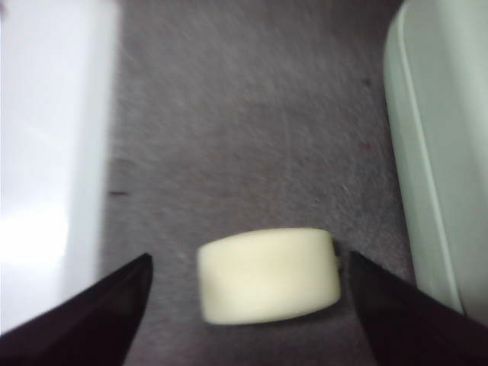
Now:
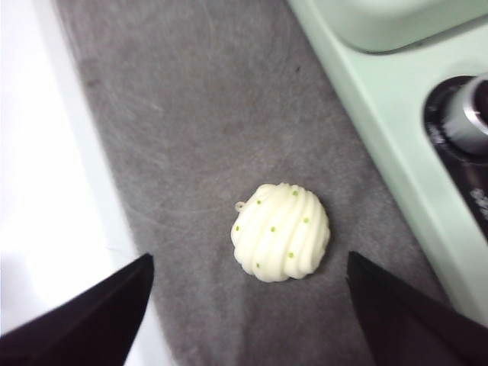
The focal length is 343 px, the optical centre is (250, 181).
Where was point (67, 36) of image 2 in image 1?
[110, 119]
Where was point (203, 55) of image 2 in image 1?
[263, 202]
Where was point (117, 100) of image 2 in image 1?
[139, 226]
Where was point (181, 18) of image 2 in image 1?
[253, 144]
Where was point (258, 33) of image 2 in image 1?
[341, 196]
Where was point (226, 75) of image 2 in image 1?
hidden
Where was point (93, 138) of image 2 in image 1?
[91, 270]
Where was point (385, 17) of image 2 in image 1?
out of view
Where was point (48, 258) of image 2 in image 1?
out of view
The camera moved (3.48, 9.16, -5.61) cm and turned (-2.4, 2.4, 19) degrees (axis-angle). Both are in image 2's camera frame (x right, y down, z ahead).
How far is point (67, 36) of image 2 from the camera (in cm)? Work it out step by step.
Same point in image 1: (110, 119)
Lens distortion: small
Corrected for the turn = (110, 119) rotated by (2.4, -2.4, -19) degrees = (77, 156)
Disparity in y = 156 − 36 = 120 px
Pixels from centre = 156 − 181 = -25 px
Depth = (focal length × move down − pixels from centre × move ahead) ÷ disparity = (343 × 9.16 − (-25) × (-5.61)) ÷ 120 = (3141.88 − 140.25) ÷ 120 = 3001.63 ÷ 120 = 25.0 cm
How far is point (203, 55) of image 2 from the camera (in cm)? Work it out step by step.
Same point in image 1: (263, 202)
Lens distortion: small
Corrected for the turn = (263, 202) rotated by (2.4, -2.4, -19) degrees = (253, 185)
Disparity in y = 185 − 55 = 130 px
Pixels from centre = 185 − 181 = 4 px
Depth = (focal length × move down − pixels from centre × move ahead) ÷ disparity = (343 × 9.16 − 4 × (-5.61)) ÷ 130 = (3141.88 − (-22.44)) ÷ 130 = 3164.32 ÷ 130 = 24.3 cm
